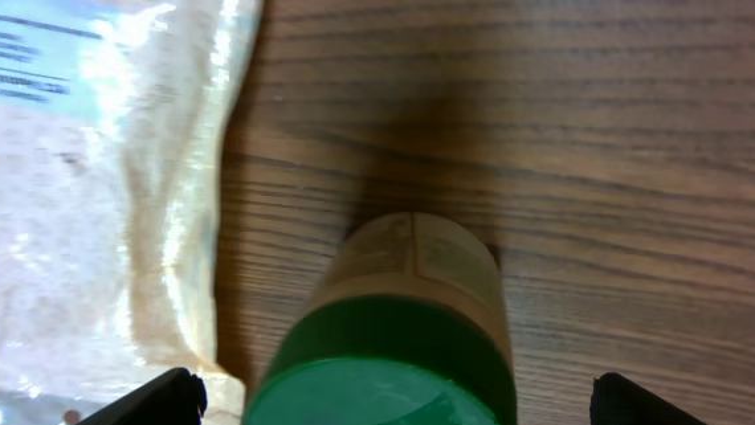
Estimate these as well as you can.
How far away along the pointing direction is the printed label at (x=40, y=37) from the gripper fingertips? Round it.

approx. 6 cm

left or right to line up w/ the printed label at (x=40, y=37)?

left

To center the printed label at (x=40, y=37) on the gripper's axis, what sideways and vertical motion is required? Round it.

left: 10 cm and up: 7 cm

